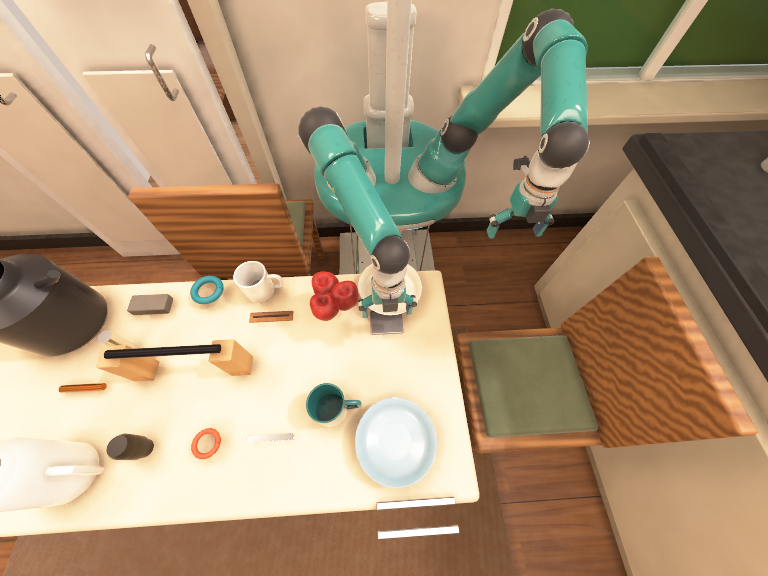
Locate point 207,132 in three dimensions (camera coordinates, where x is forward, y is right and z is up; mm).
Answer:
(1252, -682, 601)

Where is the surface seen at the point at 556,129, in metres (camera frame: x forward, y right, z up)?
(0.520, 0.277, 0.255)

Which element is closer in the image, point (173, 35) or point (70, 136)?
point (173, 35)

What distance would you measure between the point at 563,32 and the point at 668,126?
1420 millimetres

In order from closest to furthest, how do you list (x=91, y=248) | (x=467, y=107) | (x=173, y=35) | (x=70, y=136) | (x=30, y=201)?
(x=467, y=107) → (x=173, y=35) → (x=70, y=136) → (x=30, y=201) → (x=91, y=248)

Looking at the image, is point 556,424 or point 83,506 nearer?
point 83,506

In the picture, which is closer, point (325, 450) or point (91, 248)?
point (325, 450)

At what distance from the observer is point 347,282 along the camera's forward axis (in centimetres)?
81.2

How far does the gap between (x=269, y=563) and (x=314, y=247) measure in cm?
147.8

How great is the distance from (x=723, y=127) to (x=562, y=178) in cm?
170.9

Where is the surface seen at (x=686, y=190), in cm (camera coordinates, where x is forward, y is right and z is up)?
(89.8, 83.9, 27.0)

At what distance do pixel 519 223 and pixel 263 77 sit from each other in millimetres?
1553

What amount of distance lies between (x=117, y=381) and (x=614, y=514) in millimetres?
1715

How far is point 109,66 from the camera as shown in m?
1.035

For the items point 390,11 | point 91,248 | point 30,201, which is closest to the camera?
point 390,11

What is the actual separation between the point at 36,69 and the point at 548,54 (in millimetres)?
1496

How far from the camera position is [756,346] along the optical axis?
2.446 ft

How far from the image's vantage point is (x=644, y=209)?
1.077 m

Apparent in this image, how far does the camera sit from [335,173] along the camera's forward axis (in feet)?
1.900

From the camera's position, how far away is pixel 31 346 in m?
0.771

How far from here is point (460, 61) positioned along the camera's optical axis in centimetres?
121.4

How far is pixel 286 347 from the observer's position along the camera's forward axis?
86.4 cm

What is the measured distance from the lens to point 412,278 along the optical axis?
37.20 inches
